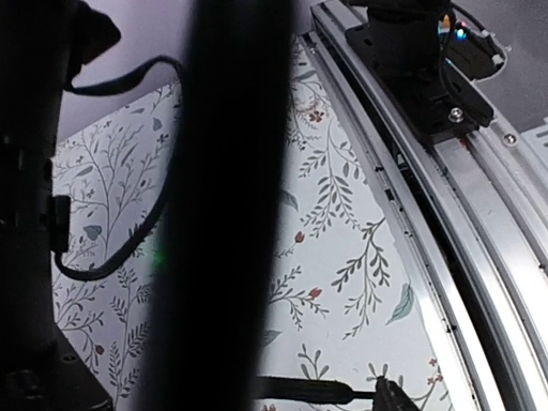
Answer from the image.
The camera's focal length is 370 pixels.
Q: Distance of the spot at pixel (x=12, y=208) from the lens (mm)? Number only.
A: 68
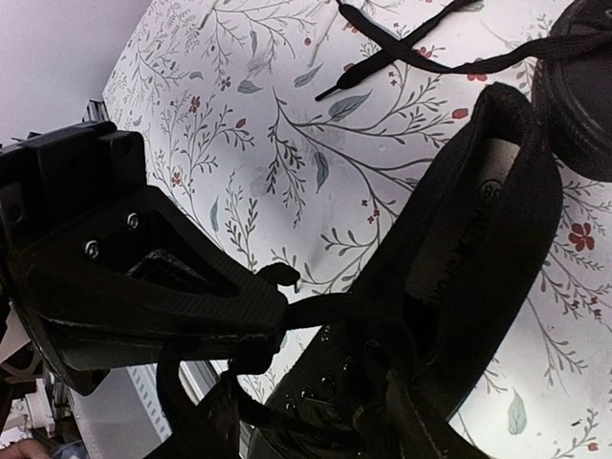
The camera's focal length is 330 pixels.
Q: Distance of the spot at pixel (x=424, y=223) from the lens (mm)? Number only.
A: 103
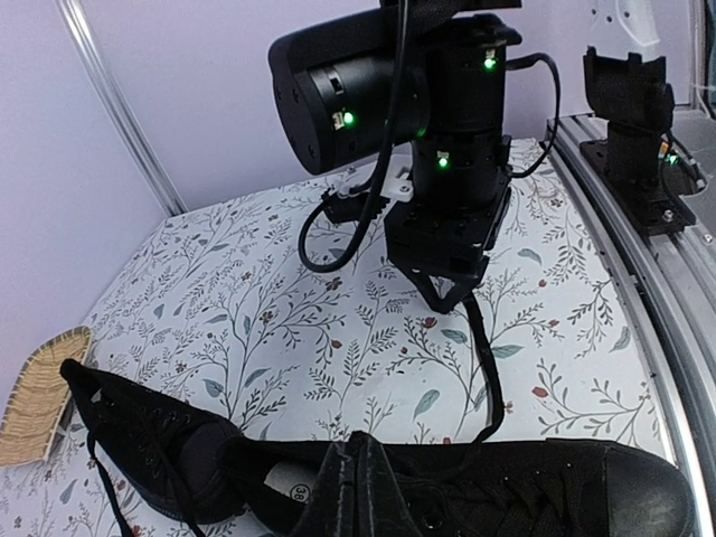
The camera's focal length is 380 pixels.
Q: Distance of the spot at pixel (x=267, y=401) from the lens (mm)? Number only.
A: 291
